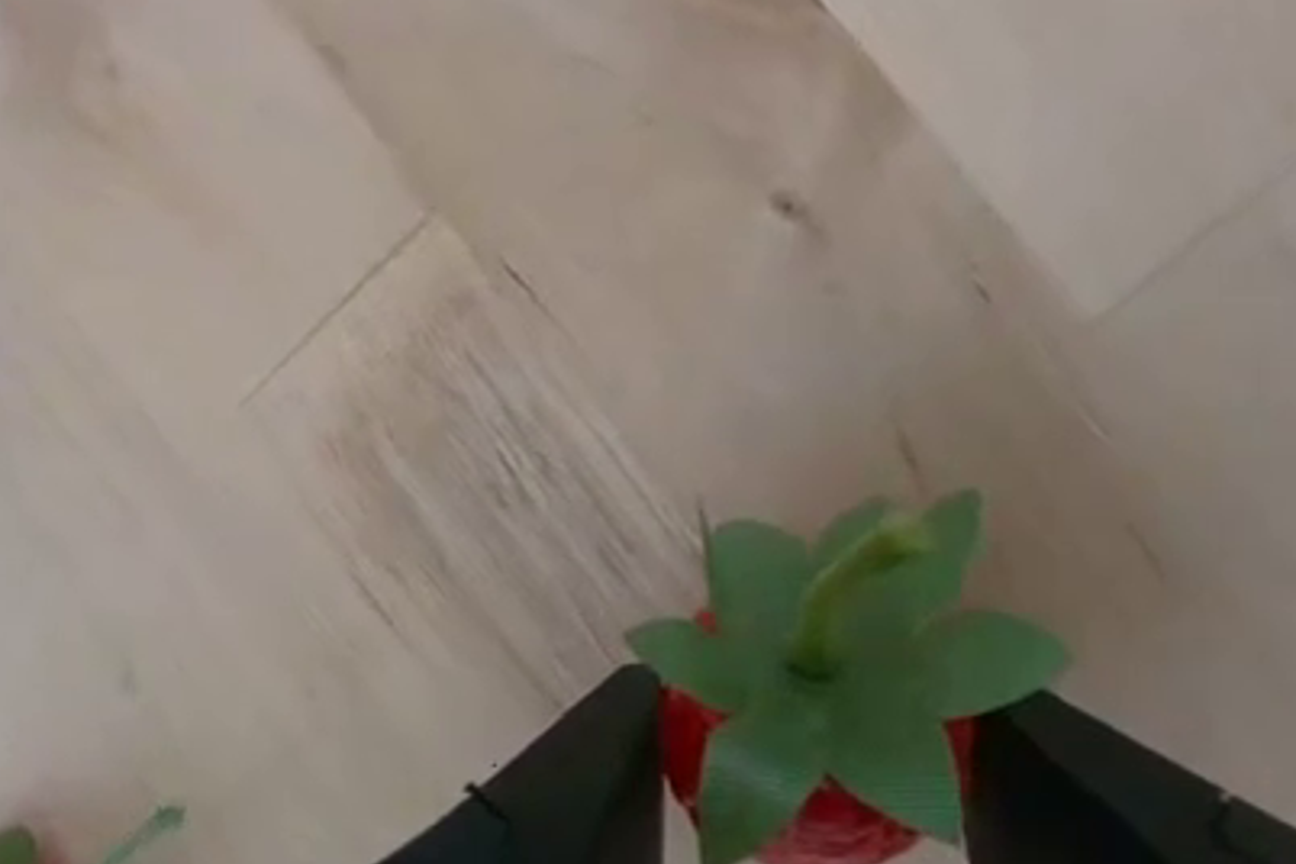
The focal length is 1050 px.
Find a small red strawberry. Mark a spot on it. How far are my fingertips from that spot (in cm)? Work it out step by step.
Where the fingertips would meet: at (808, 704), depth ~ 10.9 cm
Small red strawberry: at (820, 672), depth ~ 9.4 cm
Ahead = object depth - fingertip depth = 9.4 - 10.9 = -1.5 cm
Right of the fingertips ~ 0.0 cm
Down from the fingertips ~ -0.5 cm
Straight-line distance = sqrt(ahead**2 + right**2 + down**2) = sqrt((-1.5)**2 + 0.0**2 + (-0.5)**2) = 1.6 cm
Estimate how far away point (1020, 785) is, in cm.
8.6
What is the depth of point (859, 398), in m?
0.118
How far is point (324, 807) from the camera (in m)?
0.136
